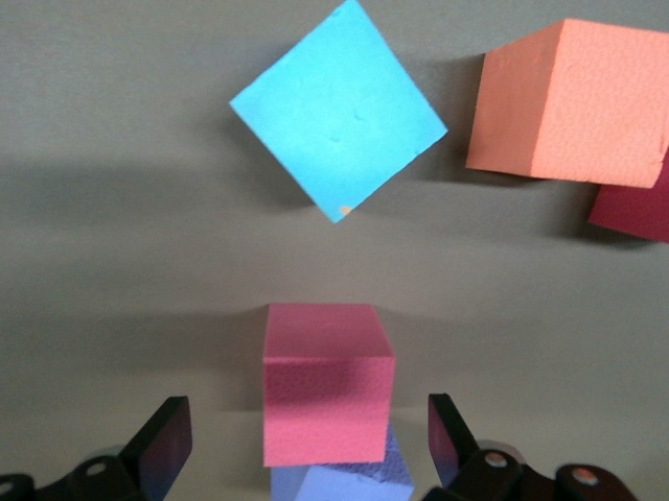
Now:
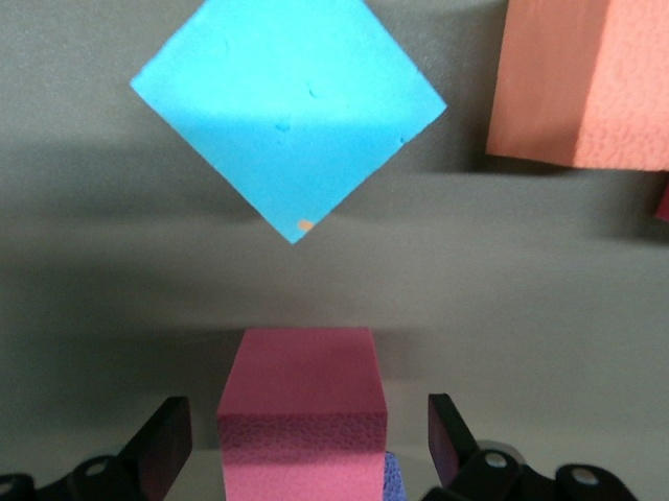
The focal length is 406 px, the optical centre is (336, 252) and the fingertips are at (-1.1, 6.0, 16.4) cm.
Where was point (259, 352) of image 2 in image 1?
[285, 321]
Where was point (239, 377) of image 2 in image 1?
[274, 337]
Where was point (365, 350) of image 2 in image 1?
[372, 320]
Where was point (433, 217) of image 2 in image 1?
[424, 216]
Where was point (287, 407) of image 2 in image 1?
[317, 354]
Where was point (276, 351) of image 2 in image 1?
[299, 320]
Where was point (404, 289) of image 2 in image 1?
[400, 274]
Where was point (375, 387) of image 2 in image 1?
[387, 342]
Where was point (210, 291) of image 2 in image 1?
[242, 273]
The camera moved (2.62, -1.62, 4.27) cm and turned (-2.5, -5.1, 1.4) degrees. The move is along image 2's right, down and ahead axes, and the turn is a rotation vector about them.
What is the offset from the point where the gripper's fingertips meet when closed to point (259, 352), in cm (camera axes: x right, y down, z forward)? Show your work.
Same point in image 1: (285, 321)
Lens distortion: small
Corrected for the turn = (285, 321) rotated by (2.5, 5.1, -1.4) degrees = (323, 303)
Disparity in x = 323 − 259 = 64 px
Pixels from centre = 323 − 336 = -13 px
Depth = (focal length × move right − pixels from centre × move ahead) / disparity = (406 × 2.62 − (-13) × 4.27) / 64 = (1063.72 − (-55.51)) / 64 = 1119.23 / 64 = 17.5 cm
Right of the camera = (x − centre x) × depth / focal length = (259 − 336) × 17.5 / 406 = -3.3 cm
Down from the camera = (y − centre y) × depth / focal length = (352 − 252) × 17.5 / 406 = 4.3 cm
Offset = (right, down, depth) − fingertips = (-3.3, 4.3, 17.5) − (-1.1, 6.0, 16.4) = (-2.2, -1.7, 1.1) cm
If I closed now, would that point be between the fingertips? maybe
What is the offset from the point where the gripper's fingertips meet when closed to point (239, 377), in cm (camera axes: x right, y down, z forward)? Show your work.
Same point in image 1: (274, 337)
Lens distortion: small
Corrected for the turn = (274, 337) rotated by (2.5, 5.1, -1.4) degrees = (313, 319)
Disparity in x = 313 − 239 = 74 px
Pixels from centre = 313 − 336 = -23 px
Depth = (focal length × move right − pixels from centre × move ahead) / disparity = (406 × 2.62 − (-23) × 4.27) / 74 = (1063.72 − (-98.21)) / 74 = 1161.93 / 74 = 15.7 cm
Right of the camera = (x − centre x) × depth / focal length = (239 − 336) × 15.7 / 406 = -3.8 cm
Down from the camera = (y − centre y) × depth / focal length = (377 − 252) × 15.7 / 406 = 4.8 cm
Offset = (right, down, depth) − fingertips = (-3.8, 4.8, 15.7) − (-1.1, 6.0, 16.4) = (-2.7, -1.2, -0.7) cm
If I closed now, would that point be between the fingertips? maybe
